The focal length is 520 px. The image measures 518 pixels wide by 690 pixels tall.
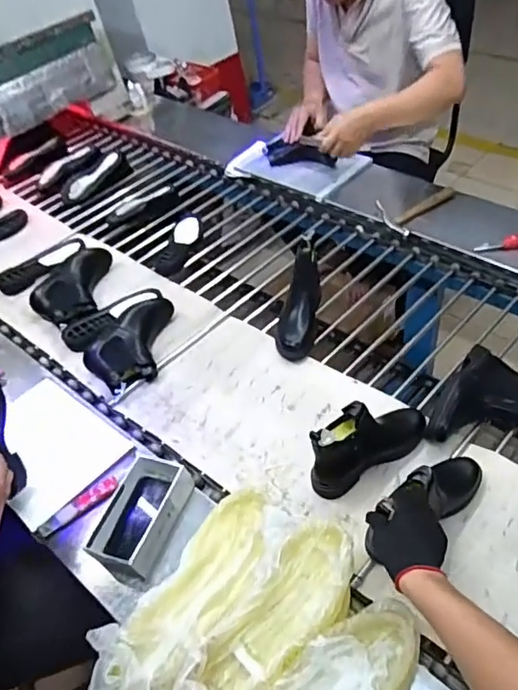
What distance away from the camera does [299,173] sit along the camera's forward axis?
1.648m

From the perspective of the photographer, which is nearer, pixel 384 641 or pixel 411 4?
pixel 384 641

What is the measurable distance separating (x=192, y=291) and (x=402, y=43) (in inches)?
37.41

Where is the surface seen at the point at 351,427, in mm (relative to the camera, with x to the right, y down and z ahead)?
(148, 133, 802)

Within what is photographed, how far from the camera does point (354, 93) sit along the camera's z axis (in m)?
1.803

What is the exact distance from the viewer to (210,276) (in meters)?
1.436

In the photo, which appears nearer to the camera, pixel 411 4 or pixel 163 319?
pixel 163 319

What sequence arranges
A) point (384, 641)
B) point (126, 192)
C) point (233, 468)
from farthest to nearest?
point (126, 192) → point (233, 468) → point (384, 641)

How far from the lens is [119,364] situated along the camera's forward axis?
3.809 ft

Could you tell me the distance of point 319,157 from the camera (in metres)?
1.602

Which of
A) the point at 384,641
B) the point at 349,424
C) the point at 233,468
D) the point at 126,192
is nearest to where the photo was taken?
the point at 384,641

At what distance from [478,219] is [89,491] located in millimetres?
1114

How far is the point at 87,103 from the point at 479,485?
1.975 metres

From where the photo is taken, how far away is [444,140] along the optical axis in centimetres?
205.2

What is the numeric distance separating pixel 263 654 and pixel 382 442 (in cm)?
38.0

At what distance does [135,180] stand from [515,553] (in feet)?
5.275

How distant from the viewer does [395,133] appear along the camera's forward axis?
1.742 meters

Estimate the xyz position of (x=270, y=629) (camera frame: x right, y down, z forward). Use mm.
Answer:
(15, 385, 655)

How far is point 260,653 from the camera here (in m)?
0.627

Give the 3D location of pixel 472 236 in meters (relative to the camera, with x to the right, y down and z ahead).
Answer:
(0.542, -0.270, 1.293)

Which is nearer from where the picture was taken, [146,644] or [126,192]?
[146,644]

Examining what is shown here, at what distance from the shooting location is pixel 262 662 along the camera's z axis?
61.7 cm

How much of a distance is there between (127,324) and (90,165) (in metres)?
0.848
